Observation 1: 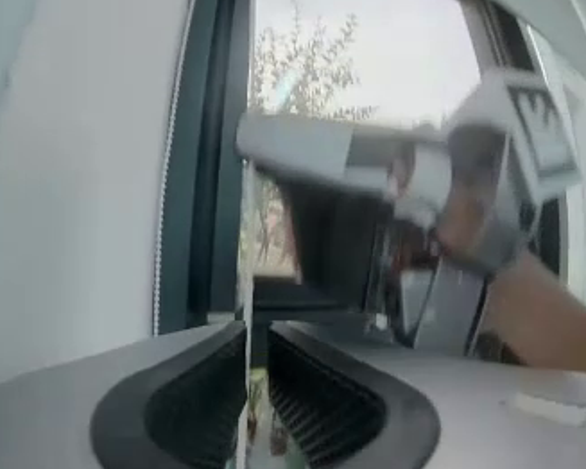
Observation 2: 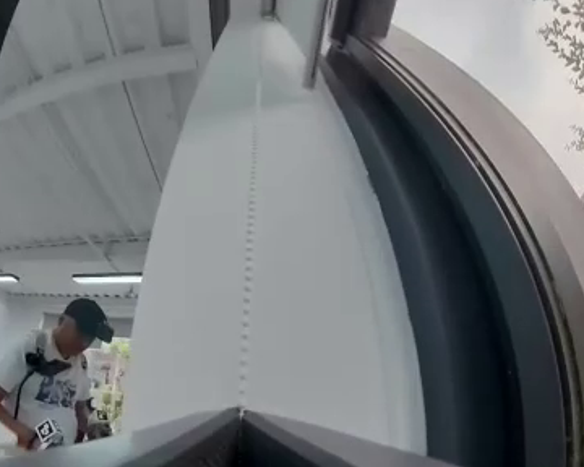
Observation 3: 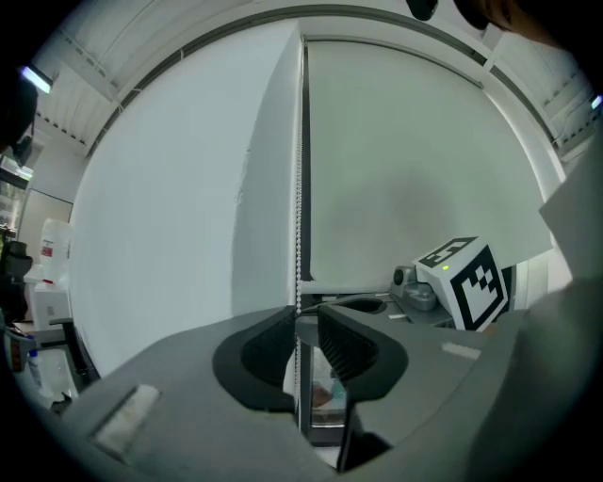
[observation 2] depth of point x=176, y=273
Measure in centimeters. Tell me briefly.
In camera coordinates, point x=176, y=273 has a depth of 18.1 centimetres.

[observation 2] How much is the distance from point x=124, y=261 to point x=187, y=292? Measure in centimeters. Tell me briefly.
The distance from point x=124, y=261 to point x=187, y=292 is 309.1 centimetres.

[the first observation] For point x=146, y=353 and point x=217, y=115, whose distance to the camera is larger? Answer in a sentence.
Comparing point x=146, y=353 with point x=217, y=115, the object at greater depth is point x=217, y=115.

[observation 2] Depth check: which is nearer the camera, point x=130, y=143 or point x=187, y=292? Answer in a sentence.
Out of point x=130, y=143 and point x=187, y=292, closest to the camera is point x=187, y=292.

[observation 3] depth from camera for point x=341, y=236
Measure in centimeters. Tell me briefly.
Point x=341, y=236 appears at a camera distance of 24.6 centimetres.

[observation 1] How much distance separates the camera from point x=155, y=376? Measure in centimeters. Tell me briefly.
The camera is separated from point x=155, y=376 by 6.2 centimetres.

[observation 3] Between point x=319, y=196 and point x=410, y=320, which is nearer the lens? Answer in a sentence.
In the depth comparison of point x=410, y=320 and point x=319, y=196, the closer one is point x=410, y=320.

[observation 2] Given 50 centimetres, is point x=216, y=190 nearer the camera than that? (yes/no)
yes

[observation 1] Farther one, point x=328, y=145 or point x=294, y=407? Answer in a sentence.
Between point x=294, y=407 and point x=328, y=145, the one that lies farther from the camera is point x=328, y=145.

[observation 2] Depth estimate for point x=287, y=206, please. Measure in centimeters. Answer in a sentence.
The distance from the camera to point x=287, y=206 comes out to 23.5 centimetres.

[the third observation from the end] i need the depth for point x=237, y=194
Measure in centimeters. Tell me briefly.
Point x=237, y=194 is at a depth of 30.9 centimetres.

